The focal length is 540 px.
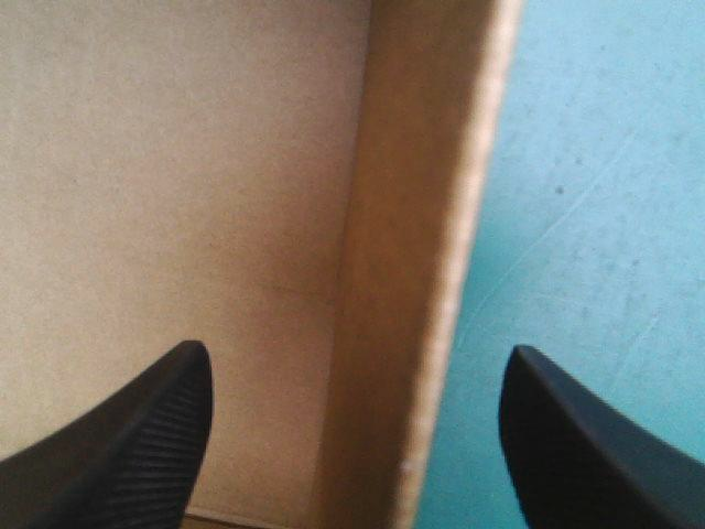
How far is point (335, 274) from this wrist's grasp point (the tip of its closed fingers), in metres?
0.05

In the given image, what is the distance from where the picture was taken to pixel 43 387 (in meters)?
0.18

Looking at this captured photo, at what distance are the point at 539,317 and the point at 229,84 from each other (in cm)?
11.5

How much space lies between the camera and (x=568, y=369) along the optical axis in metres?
0.17

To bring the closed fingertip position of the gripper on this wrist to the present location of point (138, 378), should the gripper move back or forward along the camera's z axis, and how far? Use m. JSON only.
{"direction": "back", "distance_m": 0.023}

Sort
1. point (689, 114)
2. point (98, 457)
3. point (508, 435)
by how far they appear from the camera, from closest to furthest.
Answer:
point (98, 457), point (508, 435), point (689, 114)

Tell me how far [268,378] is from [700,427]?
13.5 cm

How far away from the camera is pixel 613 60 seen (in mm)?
149

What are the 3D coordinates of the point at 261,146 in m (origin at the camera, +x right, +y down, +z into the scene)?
(-0.026, -0.027, 0.159)

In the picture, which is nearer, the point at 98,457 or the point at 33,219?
the point at 98,457

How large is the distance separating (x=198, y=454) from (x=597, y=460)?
76 millimetres

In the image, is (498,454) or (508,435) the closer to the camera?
(508,435)

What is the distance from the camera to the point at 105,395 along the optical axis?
0.18 meters

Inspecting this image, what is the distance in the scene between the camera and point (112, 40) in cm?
15.5

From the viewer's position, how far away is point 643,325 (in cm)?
16.4

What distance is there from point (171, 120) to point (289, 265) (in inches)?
2.14

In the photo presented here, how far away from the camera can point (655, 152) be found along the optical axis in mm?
153

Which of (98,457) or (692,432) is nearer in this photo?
(98,457)

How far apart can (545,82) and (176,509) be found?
13.6 cm

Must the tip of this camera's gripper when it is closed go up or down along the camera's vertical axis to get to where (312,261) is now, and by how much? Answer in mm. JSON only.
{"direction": "up", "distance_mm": 25}

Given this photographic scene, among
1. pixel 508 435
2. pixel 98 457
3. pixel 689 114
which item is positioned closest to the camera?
pixel 98 457

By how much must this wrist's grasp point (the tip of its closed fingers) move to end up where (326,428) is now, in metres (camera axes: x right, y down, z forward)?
(-0.009, 0.027, 0.047)

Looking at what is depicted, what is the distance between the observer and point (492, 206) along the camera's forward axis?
0.523 ft

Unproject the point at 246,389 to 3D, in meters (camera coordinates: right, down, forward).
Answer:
(-0.034, 0.048, 0.175)

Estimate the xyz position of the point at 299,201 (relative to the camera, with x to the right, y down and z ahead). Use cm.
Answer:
(-1.5, -1.1, 16.2)

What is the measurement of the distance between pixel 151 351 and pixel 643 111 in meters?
0.16

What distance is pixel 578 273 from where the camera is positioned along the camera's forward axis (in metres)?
0.16
